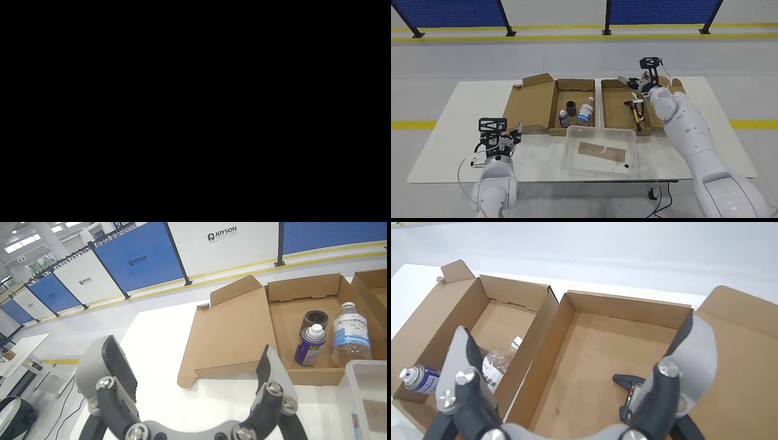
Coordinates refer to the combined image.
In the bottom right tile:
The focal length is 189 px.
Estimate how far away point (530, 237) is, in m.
2.196
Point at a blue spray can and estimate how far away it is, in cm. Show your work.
Location: (416, 378)
Endpoints: (415, 392), (422, 365)
Apparent size = √((422 − 415)² + (392 − 365)²) = 28 px
Physical size ≈ 4.6 cm
Distance from the camera = focal length × physical size ÷ apparent size = 189 × 4.6 ÷ 28 = 31.1 cm
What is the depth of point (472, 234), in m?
2.683
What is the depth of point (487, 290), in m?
0.478
